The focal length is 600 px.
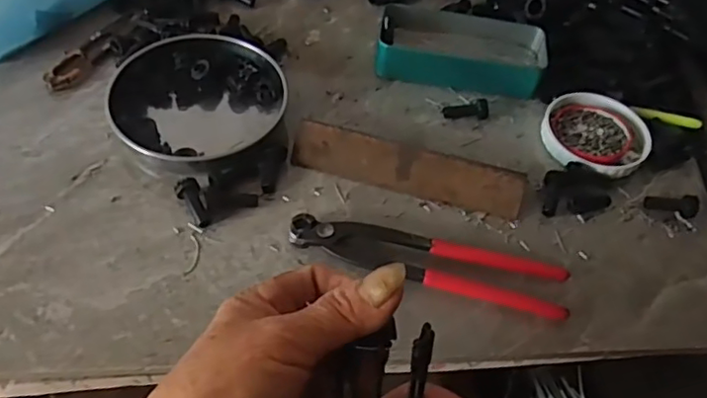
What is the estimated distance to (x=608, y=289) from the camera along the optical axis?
1.444 ft

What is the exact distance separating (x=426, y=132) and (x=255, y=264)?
0.193 m

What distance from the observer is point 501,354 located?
1.318 feet

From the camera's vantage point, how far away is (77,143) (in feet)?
1.583

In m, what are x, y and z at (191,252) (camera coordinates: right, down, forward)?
(-0.115, 0.038, 0.427)

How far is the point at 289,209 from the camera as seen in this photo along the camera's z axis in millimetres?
457

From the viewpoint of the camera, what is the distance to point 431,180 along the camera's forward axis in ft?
1.551

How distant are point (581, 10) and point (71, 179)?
0.516 meters

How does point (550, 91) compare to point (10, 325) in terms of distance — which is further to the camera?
point (550, 91)

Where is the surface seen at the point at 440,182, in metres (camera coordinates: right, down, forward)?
(0.068, -0.013, 0.472)

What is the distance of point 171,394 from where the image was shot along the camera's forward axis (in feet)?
0.724

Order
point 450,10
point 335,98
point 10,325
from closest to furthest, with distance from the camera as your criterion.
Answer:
point 10,325 → point 335,98 → point 450,10

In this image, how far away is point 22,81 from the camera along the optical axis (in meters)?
0.527

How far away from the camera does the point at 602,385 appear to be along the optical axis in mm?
1056

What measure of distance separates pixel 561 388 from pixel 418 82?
0.826m

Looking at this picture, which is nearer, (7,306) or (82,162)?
(7,306)

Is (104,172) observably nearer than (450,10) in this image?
Yes

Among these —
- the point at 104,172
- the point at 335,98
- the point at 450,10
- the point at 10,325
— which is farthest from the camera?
the point at 450,10

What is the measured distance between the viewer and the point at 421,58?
21.78 inches

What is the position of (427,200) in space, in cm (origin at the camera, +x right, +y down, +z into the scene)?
(5.8, 0.2, 47.5)

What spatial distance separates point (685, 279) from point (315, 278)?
31.0 centimetres

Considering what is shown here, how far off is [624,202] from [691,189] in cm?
6.2

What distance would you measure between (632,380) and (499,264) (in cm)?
72.4
